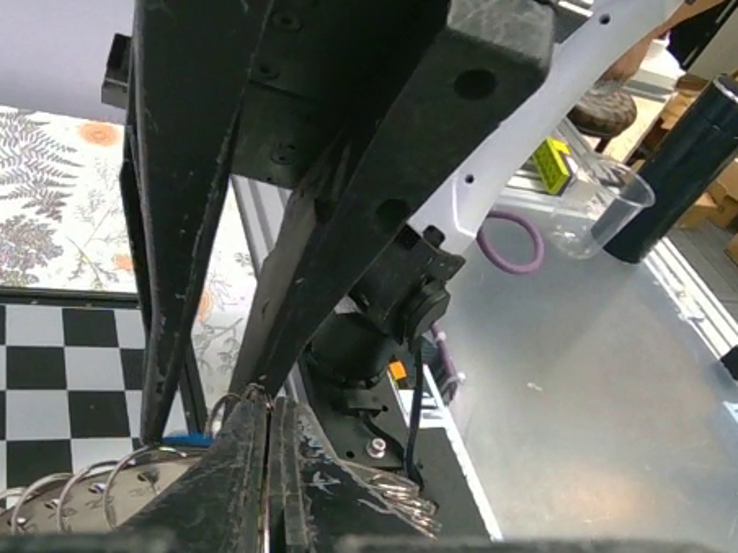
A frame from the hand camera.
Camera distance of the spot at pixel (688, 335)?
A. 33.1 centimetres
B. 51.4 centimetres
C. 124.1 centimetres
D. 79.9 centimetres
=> D. 79.9 centimetres
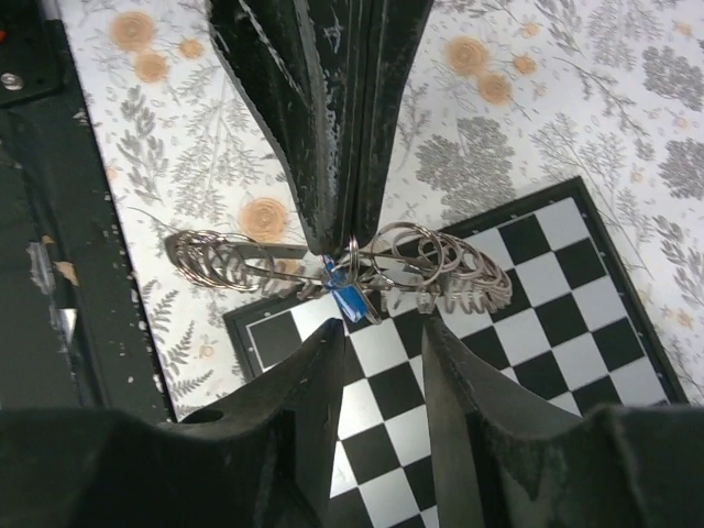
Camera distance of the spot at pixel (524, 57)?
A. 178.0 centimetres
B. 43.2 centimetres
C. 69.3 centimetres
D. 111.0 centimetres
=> B. 43.2 centimetres
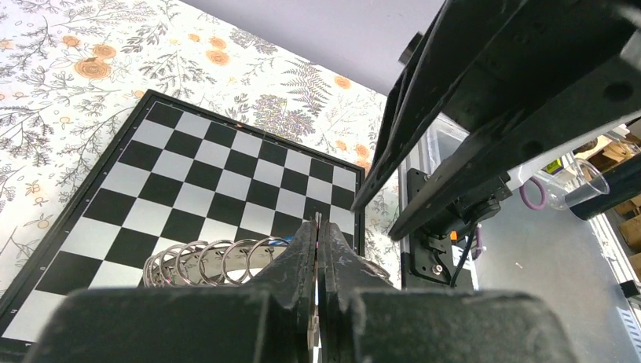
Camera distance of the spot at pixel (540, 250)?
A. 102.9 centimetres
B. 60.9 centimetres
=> B. 60.9 centimetres
